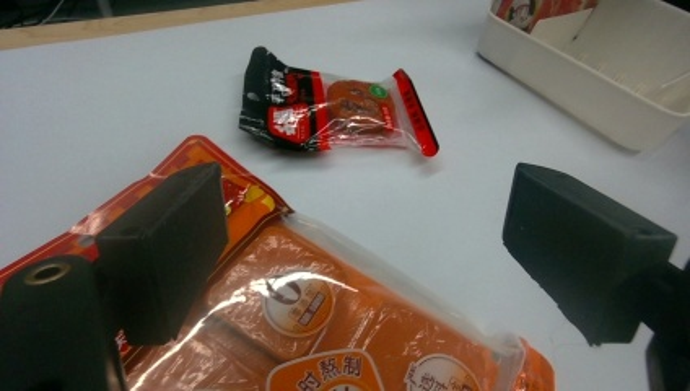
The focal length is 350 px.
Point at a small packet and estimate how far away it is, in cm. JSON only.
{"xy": [313, 109], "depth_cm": 28.4}
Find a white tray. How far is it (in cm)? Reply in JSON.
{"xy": [602, 61], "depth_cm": 43.2}
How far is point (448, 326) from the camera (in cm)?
18.6
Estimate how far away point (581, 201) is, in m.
0.076
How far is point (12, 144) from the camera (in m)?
0.231
